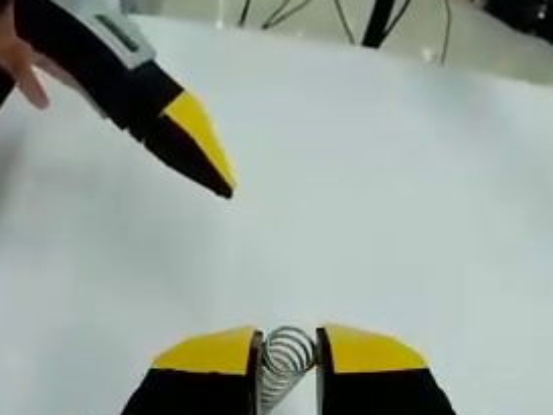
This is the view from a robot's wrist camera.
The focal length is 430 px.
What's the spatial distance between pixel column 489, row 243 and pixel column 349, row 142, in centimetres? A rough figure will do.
The distance of pixel column 489, row 243 from pixel column 349, row 142 is about 14 cm.
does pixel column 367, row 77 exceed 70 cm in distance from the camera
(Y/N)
N.
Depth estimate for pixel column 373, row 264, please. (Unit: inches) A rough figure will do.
Seen from the camera, pixel column 373, row 264 lies at a depth of 10 in.
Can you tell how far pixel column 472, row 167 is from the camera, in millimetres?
The camera is separated from pixel column 472, row 167 by 360 mm.
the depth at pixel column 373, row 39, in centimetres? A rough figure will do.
The range from the camera to pixel column 373, row 39 is 74 cm.
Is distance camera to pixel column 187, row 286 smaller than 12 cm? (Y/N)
N.
